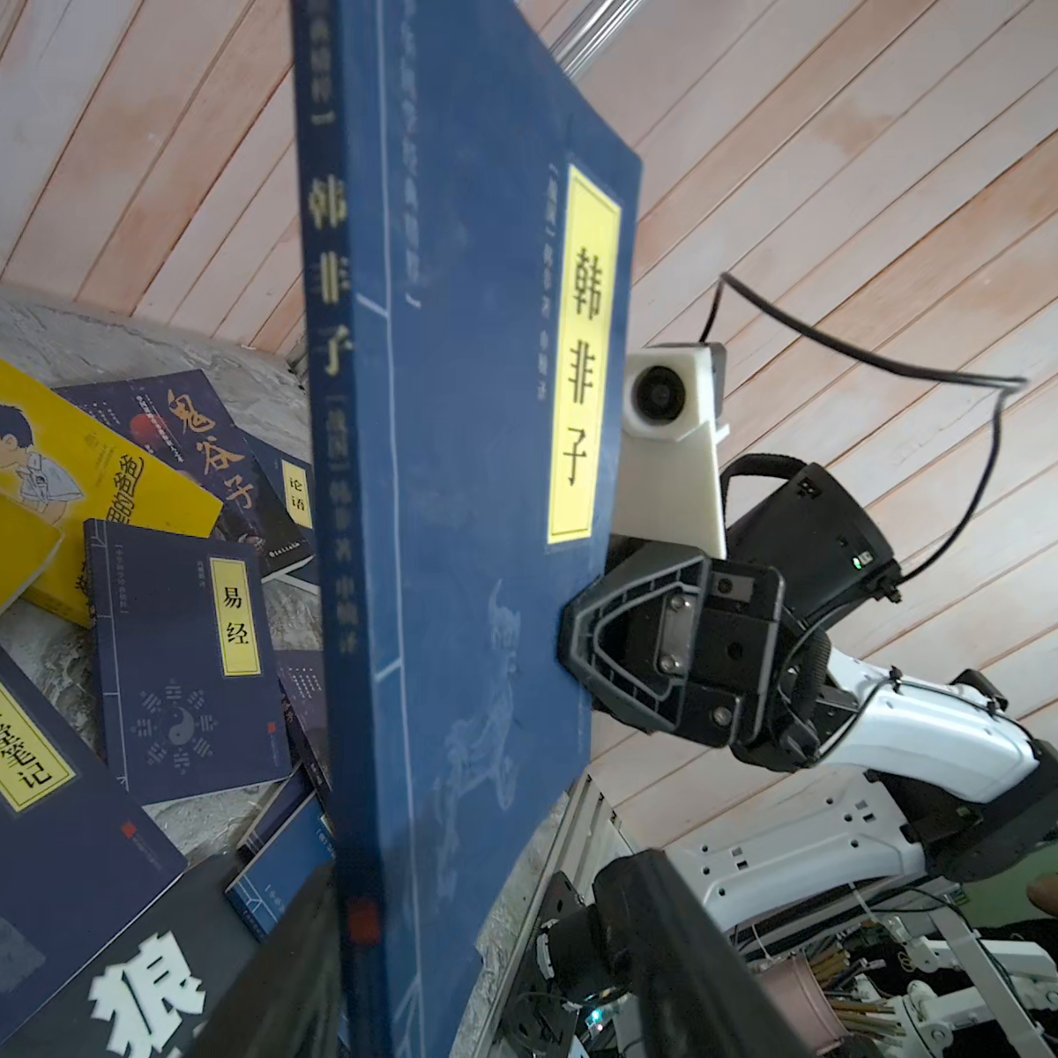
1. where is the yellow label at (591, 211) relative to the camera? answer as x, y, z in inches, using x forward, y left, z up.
(5.8, -1.0, 3.0)
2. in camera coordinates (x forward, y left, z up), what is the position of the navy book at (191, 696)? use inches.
(16.2, 8.1, -3.9)
